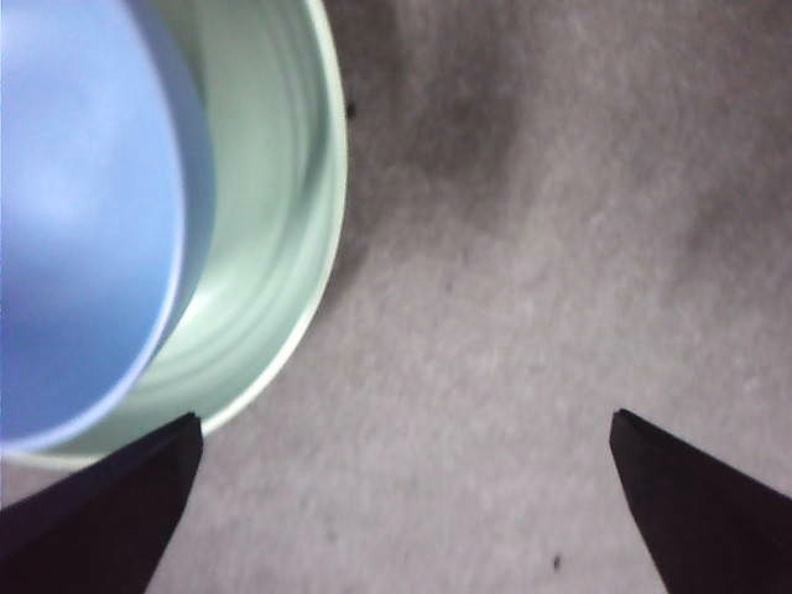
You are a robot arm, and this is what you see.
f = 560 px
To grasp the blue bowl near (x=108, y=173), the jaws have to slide left.
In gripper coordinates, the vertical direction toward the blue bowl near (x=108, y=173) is up.
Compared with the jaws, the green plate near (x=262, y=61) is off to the left.
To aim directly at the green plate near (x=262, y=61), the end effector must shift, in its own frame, up.
